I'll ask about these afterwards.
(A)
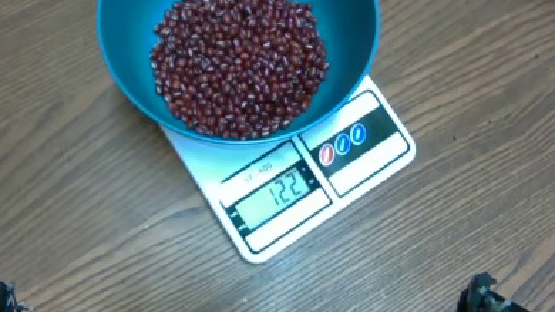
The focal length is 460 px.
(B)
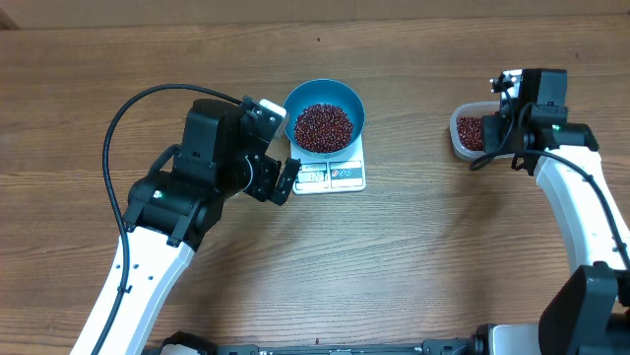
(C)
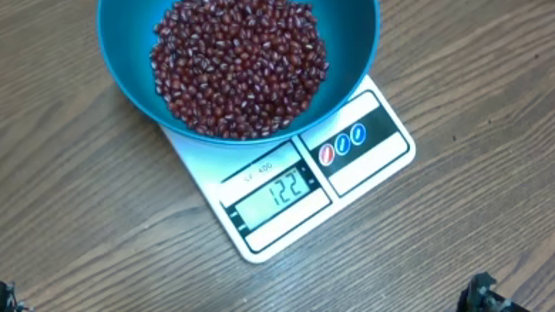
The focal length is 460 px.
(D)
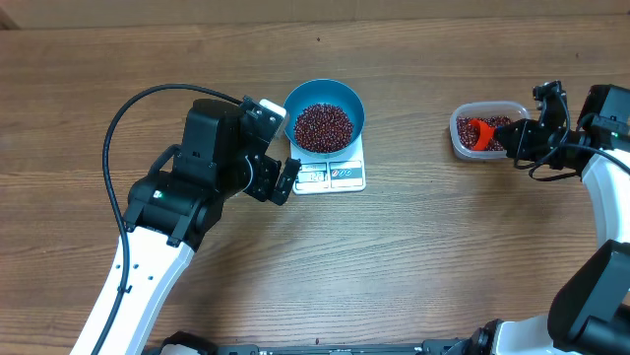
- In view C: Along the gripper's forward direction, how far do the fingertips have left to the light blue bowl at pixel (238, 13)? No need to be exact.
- around 27 centimetres
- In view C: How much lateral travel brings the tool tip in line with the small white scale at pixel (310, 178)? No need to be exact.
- 5 centimetres to the right
